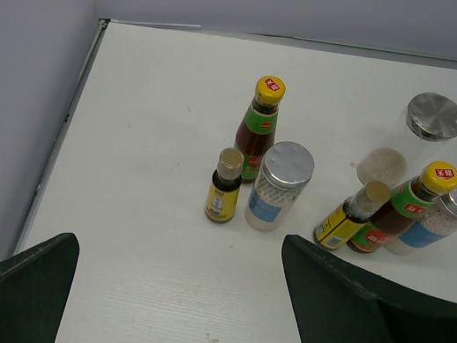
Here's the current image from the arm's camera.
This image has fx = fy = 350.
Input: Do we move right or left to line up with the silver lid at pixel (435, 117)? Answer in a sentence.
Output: The answer is right.
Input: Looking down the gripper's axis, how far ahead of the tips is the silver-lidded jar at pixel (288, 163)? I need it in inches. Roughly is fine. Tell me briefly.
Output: Around 8in forward.
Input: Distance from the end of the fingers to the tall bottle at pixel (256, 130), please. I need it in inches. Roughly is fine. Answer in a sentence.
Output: I'd put it at 12in.
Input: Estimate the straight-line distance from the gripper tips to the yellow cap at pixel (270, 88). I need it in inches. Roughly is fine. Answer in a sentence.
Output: The gap is 11in.
